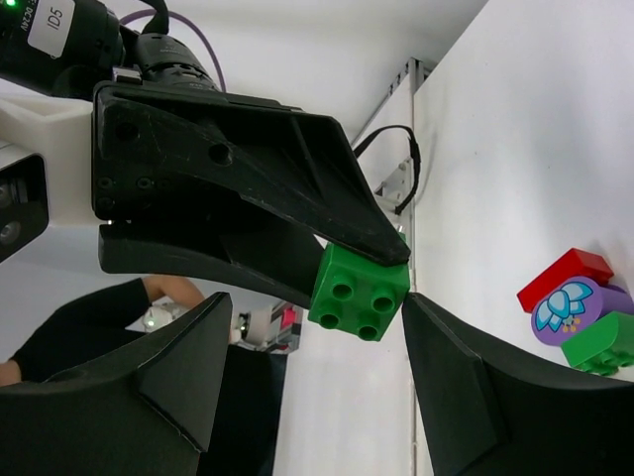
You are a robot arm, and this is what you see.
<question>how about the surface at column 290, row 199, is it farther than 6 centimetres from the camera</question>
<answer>yes</answer>
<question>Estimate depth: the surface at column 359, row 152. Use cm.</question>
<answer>around 59.8 centimetres</answer>
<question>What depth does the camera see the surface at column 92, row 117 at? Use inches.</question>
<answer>around 5.8 inches</answer>
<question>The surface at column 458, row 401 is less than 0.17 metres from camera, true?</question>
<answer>yes</answer>
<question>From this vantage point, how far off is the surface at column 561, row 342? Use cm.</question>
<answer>around 28.6 centimetres</answer>
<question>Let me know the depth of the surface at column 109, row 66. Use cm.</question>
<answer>around 19.8 centimetres</answer>
